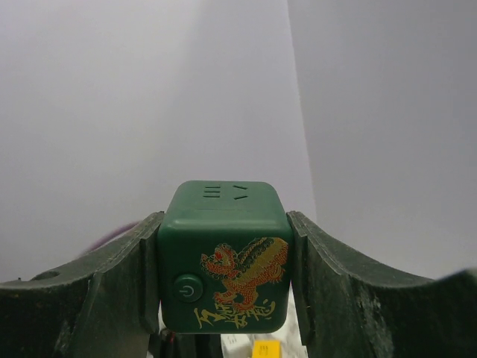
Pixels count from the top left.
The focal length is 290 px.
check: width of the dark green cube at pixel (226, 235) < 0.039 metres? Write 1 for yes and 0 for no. 0
